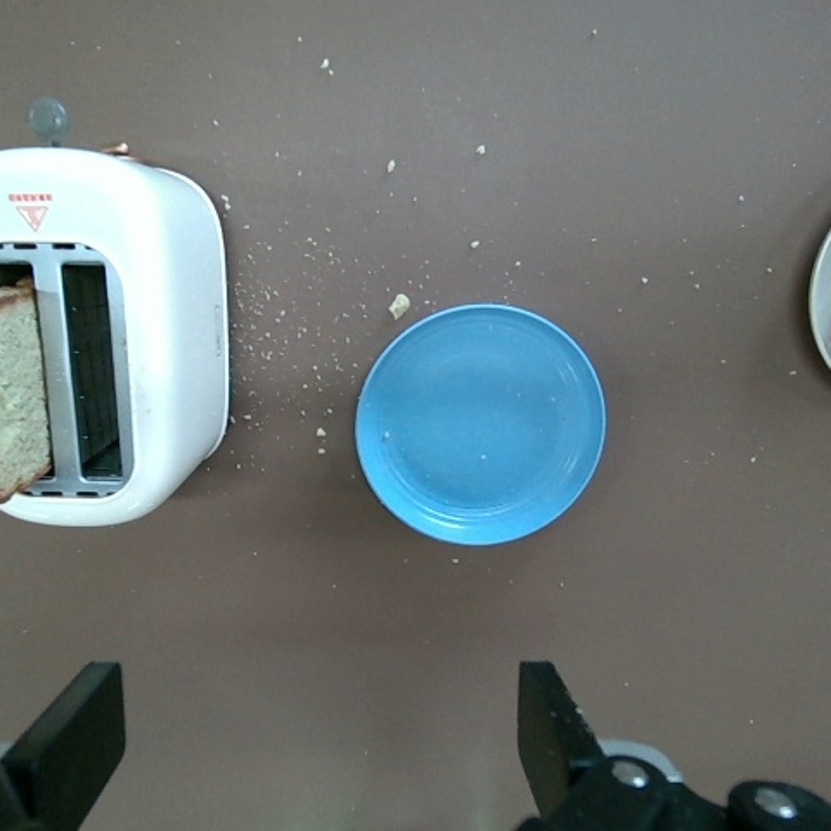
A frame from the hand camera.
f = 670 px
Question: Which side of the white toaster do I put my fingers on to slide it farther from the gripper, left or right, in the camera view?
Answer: right

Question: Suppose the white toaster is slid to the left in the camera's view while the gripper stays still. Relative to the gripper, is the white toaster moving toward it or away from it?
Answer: away from it

